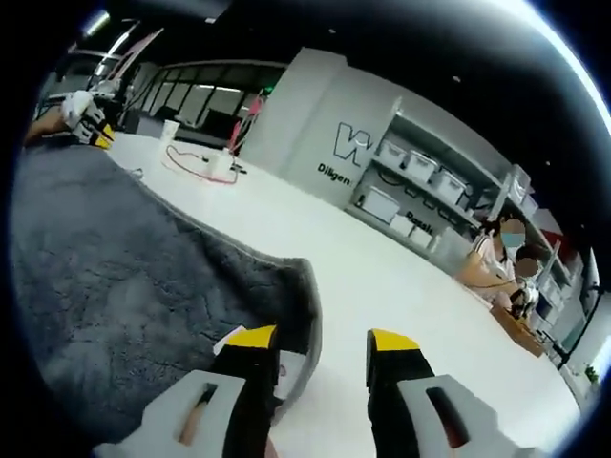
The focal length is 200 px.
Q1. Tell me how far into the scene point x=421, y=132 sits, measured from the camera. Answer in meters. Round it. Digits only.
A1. 1.69

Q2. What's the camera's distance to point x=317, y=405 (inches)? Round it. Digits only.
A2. 3

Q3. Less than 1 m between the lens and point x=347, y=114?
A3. no

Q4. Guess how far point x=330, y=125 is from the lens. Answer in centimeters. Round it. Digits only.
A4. 235

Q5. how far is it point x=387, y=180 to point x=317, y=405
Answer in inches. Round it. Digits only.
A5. 101

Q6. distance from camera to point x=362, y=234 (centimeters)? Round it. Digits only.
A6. 64

